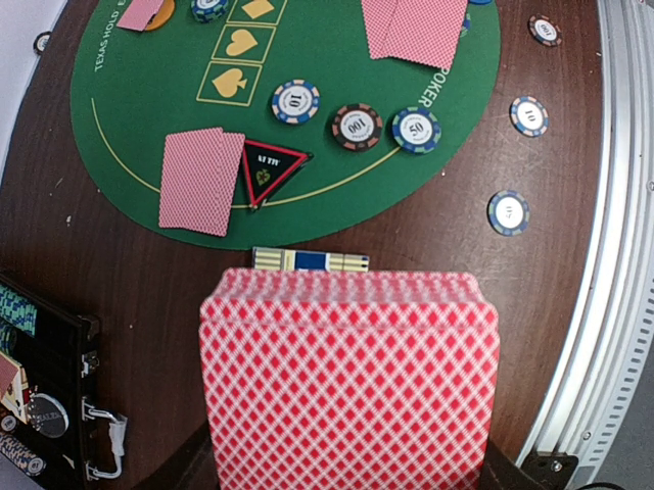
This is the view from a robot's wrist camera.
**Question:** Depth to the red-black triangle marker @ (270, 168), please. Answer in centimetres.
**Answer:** Approximately 26.9 centimetres.

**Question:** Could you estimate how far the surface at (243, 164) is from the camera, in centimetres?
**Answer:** About 27.3 centimetres from the camera.

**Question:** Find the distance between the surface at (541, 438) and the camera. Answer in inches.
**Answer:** I'd say 10.8 inches.

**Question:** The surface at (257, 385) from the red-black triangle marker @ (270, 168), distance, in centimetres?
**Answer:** They're about 22.7 centimetres apart.

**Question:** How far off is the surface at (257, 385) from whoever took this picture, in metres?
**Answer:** The depth is 0.068 metres.

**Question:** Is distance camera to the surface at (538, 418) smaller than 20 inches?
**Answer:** Yes.

